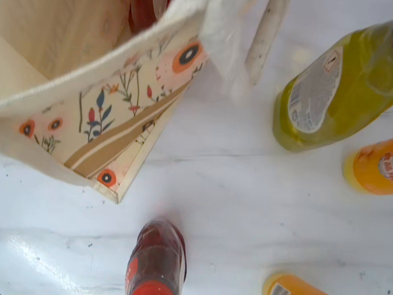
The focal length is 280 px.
Relative to the camera, the loose dark-red bottle at (155,268) sits at a depth of 19 cm.
The distance between the lens and the point at (128,176) is 36 cm.
Of the point at (334,12) and the point at (16,278), the lower depth value goes to the point at (16,278).
The estimated distance from the loose dark-red bottle at (155,268) to the point at (221,241) is 19 cm.
The distance separating the point at (183,79) and the point at (334,12) is roughly 32 cm.
